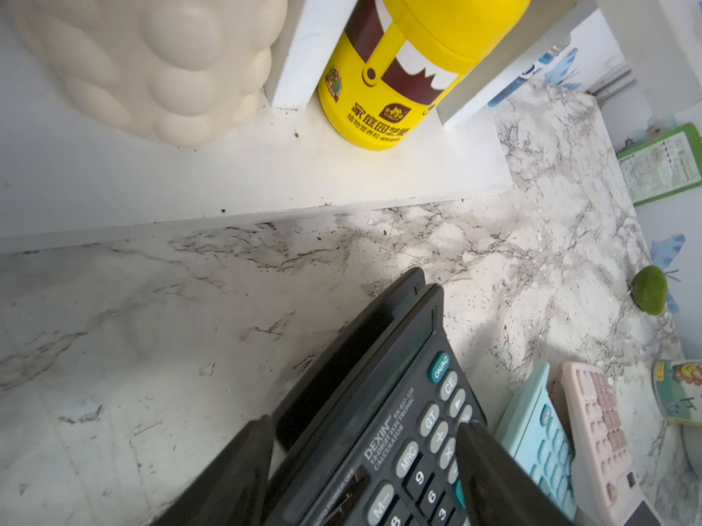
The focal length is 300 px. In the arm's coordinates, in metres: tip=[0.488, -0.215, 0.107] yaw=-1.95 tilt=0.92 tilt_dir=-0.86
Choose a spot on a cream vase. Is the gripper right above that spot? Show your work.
Cream vase: at (156, 68)
Spot straight below the gripper: (340, 427)
Offset right in the image ≈ -0.077 m
Offset up in the image ≈ 0.114 m
Image right, in the arm's axes = (cos(yaw), sin(yaw)) = (cos(-1.95), sin(-1.95)) = (-0.370, -0.929)
Image up, in the arm's axes = (-sin(yaw), cos(yaw)) = (0.929, -0.370)
Move = offset right × image right + offset up × image up = -0.077 × (-0.370, -0.929) + 0.114 × (0.929, -0.370) = (0.134, 0.029) m
Target = tip + move = (0.488, -0.215) + (0.134, 0.029) = (0.622, -0.186) m
Length of the move = √(0.134² + 0.029²) = 0.137 m
Lined up (within 0.02 m)? 0.137 ≥ 0.02, so no
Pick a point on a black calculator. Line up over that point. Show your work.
Black calculator: at (394, 409)
Spot straight below the gripper: (340, 427)
Offset right in the image ≈ 0.036 m
Offset up in the image ≈ 0.002 m
Image right, in the arm's axes = (cos(yaw), sin(yaw)) = (cos(-1.95), sin(-1.95)) = (-0.370, -0.929)
Image up, in the arm's axes = (-sin(yaw), cos(yaw)) = (0.929, -0.370)
Move = offset right × image right + offset up × image up = 0.036 × (-0.370, -0.929) + 0.002 × (0.929, -0.370) = (-0.011, -0.034) m
Target = tip + move = (0.488, -0.215) + (-0.011, -0.034) = (0.477, -0.249) m
Length of the move = √((-0.011)² + (-0.034)²) = 0.036 m
Lined up before moving (within 0.02 m)? 0.036 ≥ 0.02, so no
